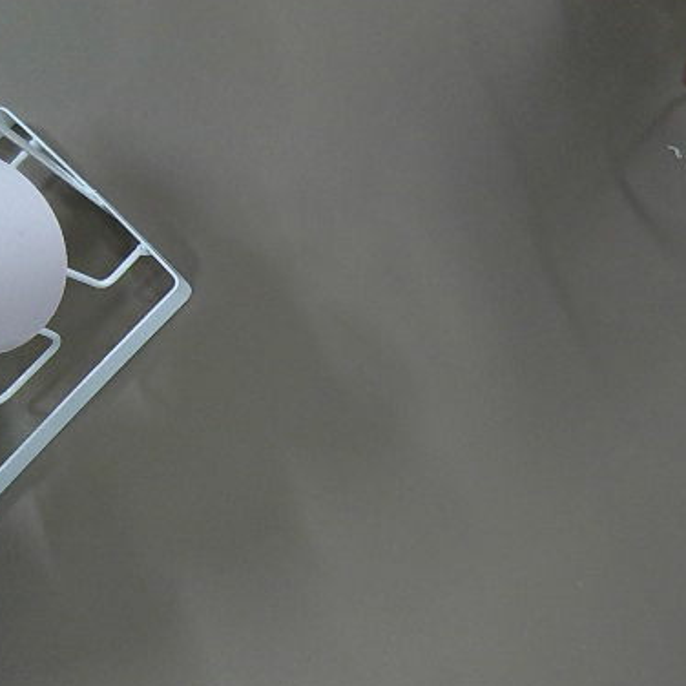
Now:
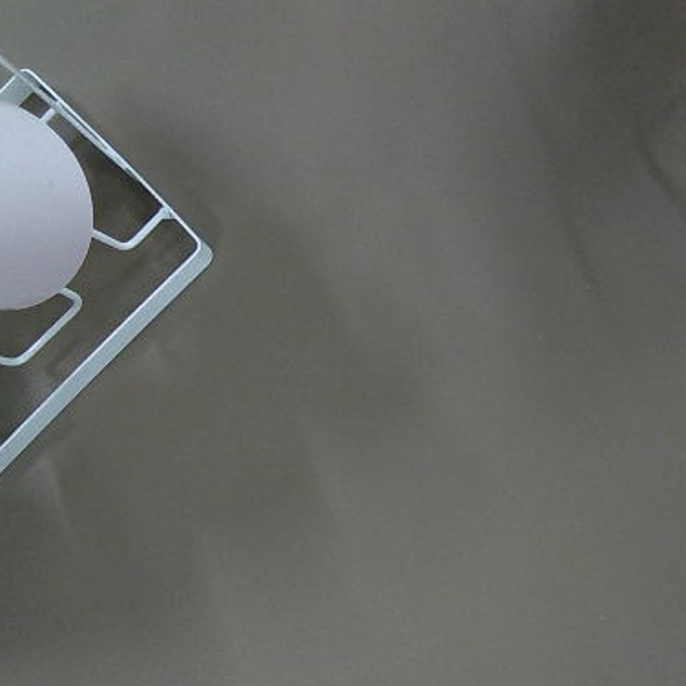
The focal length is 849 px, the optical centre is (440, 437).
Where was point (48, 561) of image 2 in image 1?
[32, 599]
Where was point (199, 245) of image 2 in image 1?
[177, 280]
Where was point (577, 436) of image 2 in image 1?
[557, 466]
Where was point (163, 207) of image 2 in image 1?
[140, 243]
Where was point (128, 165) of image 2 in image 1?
[104, 201]
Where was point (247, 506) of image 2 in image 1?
[229, 541]
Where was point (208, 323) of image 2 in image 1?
[188, 359]
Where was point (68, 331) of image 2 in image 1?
[48, 369]
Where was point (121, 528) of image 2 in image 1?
[104, 565]
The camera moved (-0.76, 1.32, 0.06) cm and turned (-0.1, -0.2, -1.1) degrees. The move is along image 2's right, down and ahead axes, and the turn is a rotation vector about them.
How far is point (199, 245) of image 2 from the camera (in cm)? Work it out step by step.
Match in image 1: (177, 280)
Lens distortion: small
With the camera's turn undone = (177, 280) rotated by (0.1, 0.2, 1.1) degrees = (183, 274)
Parallax in y = 274 − 245 = 29 px
Pixels from centre = 274 − 437 = -163 px
Depth = (focal length × move down − pixels from centre × move ahead) ÷ parallax = (849 × 1.32 − (-163) × 0.06) ÷ 29 = (1120.68 − (-9.78)) ÷ 29 = 1130.46 ÷ 29 = 39.0 cm
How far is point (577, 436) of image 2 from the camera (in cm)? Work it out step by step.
Match in image 1: (557, 466)
Lens distortion: small
With the camera's turn undone = (557, 466) rotated by (0.1, 0.2, 1.1) degrees = (559, 467)
Parallax in y = 467 − 436 = 31 px
Pixels from centre = 467 − 437 = 30 px
Depth = (focal length × move down − pixels from centre × move ahead) ÷ parallax = (849 × 1.32 − 30 × 0.06) ÷ 31 = (1120.68 − 1.8) ÷ 31 = 1118.88 ÷ 31 = 36.1 cm
